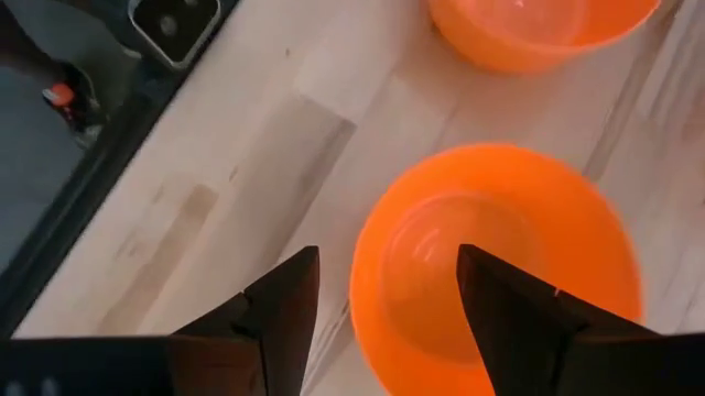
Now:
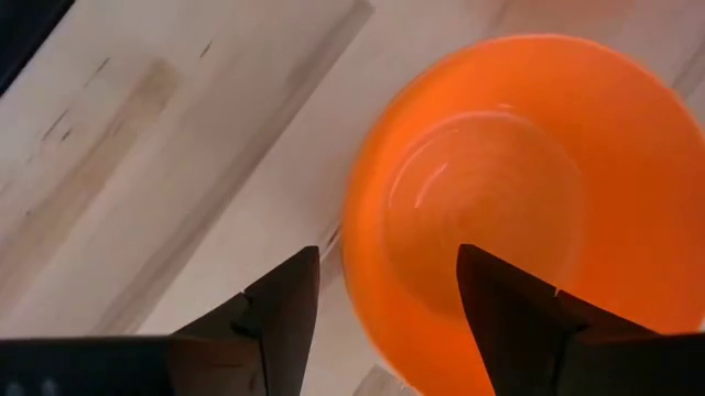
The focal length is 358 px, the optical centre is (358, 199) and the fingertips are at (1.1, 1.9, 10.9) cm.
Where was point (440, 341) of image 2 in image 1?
[441, 382]
